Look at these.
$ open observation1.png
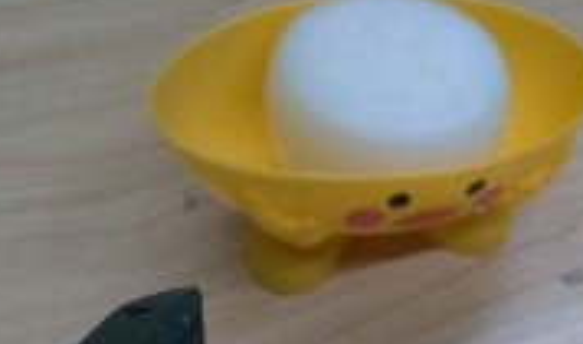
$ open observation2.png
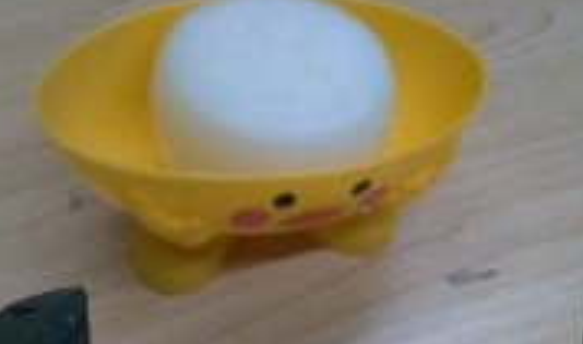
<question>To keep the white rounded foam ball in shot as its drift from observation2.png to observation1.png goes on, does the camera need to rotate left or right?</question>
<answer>right</answer>
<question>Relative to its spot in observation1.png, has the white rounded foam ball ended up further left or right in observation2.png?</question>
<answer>left</answer>
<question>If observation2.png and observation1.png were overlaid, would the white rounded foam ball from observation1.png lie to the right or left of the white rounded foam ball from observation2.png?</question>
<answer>right</answer>
